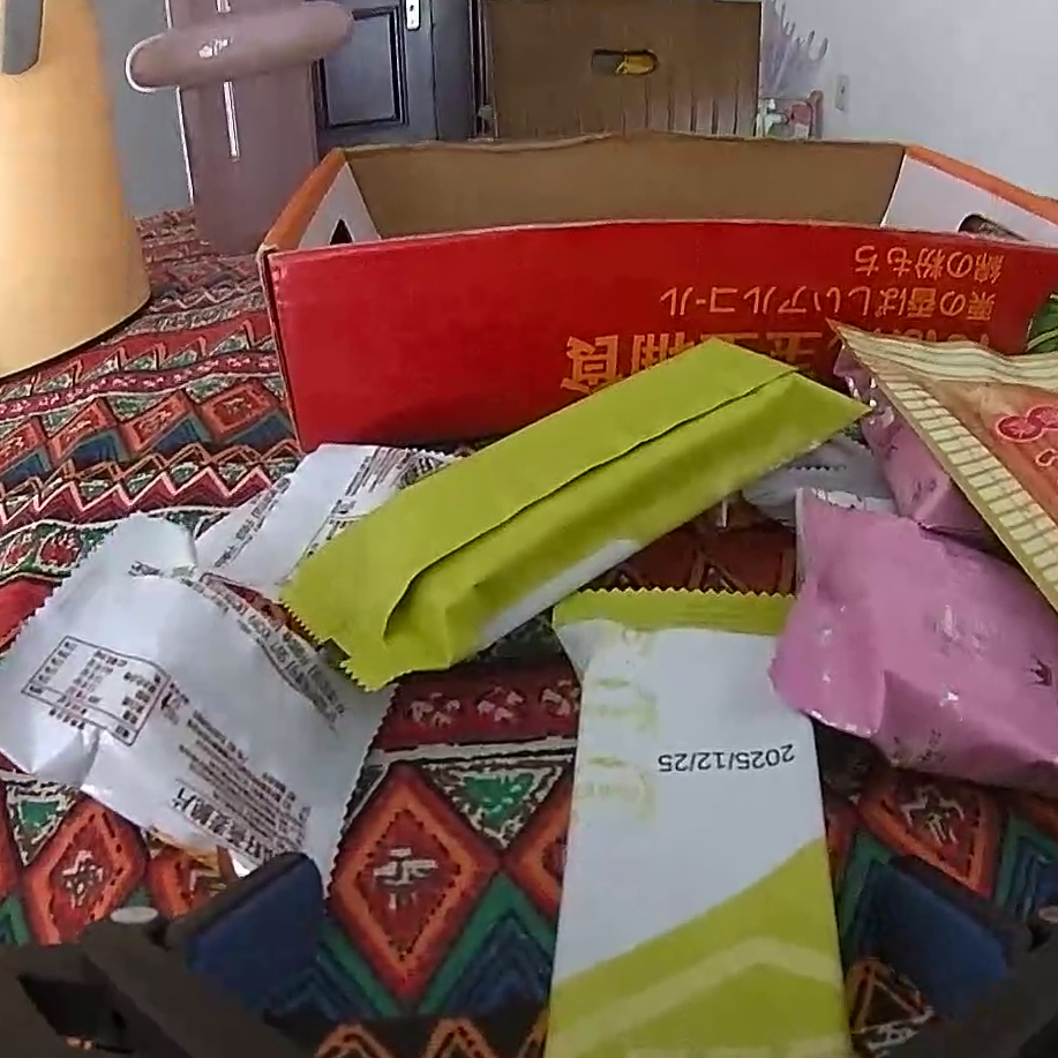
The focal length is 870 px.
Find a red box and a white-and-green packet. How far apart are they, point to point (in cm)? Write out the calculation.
Red box: at (670, 316), depth: about 24.6 cm
White-and-green packet: at (693, 858), depth: about 13.2 cm
Offset in the image plane: about 13.5 cm
Depth offset = 24.6 - 13.2 = 11.4 cm
Straight-line distance = sqrt(offset in the image plane^2 + depth offset^2) = sqrt(13.5^2 + 11.4^2) = 17.7 cm
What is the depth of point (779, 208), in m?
0.436
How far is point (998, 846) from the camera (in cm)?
15.8
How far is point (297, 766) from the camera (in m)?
0.158
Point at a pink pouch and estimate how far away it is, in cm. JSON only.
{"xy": [947, 662], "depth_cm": 16.0}
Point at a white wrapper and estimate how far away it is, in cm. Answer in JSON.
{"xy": [174, 685], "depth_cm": 14.0}
